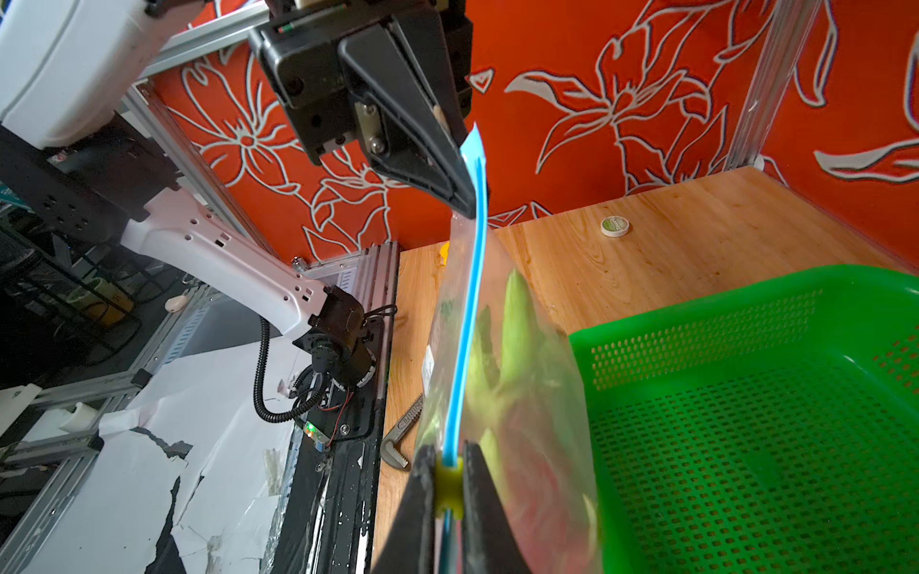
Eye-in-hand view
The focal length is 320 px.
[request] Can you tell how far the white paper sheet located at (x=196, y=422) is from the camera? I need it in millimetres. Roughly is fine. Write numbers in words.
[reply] Five hundred thirty-five millimetres
